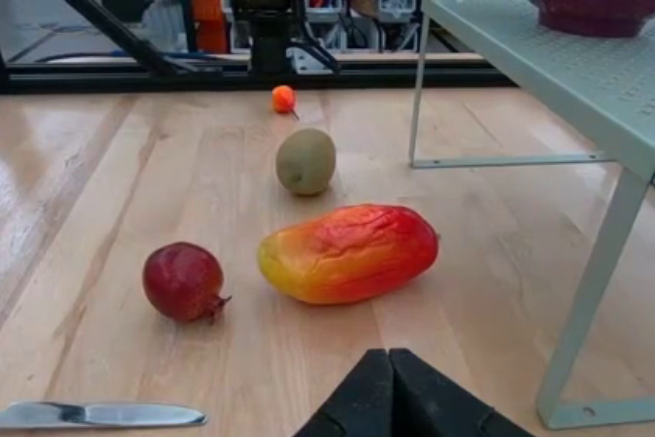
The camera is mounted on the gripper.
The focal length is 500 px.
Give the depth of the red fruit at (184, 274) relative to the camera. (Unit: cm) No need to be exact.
30 cm
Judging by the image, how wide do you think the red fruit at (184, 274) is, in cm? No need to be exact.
5 cm
